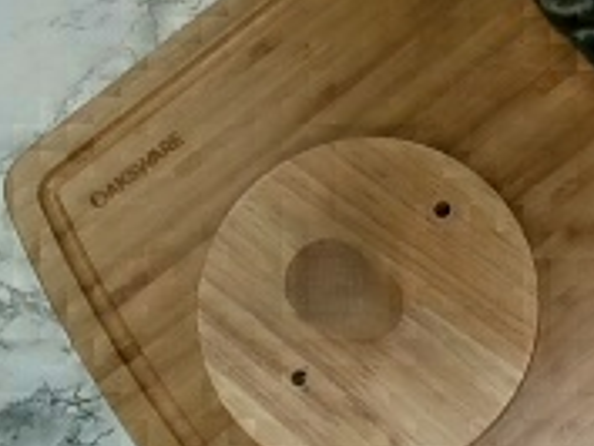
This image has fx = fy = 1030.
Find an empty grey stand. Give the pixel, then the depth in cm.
not found
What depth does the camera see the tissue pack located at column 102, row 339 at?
tissue pack not found
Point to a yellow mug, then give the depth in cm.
no yellow mug in view
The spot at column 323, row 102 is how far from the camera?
47.1 centimeters
